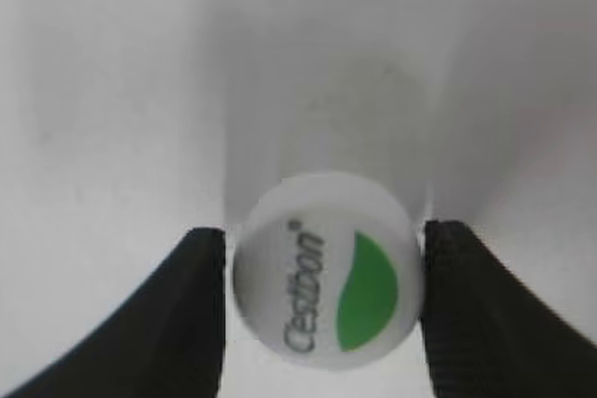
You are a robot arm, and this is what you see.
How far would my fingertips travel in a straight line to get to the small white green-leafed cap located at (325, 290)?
Around 1.3 cm
